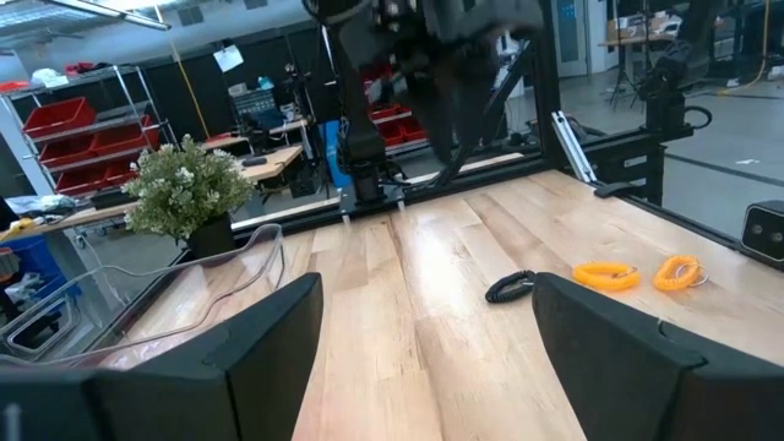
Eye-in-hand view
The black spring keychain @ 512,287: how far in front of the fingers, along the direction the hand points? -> 28.3 centimetres.
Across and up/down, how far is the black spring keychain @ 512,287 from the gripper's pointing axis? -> 11.5 centimetres to the right; 15.5 centimetres down.
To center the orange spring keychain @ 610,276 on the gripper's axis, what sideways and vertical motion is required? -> 21.4 centimetres to the right; 13.6 centimetres down.
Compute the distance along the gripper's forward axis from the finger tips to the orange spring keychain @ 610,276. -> 27.4 centimetres.
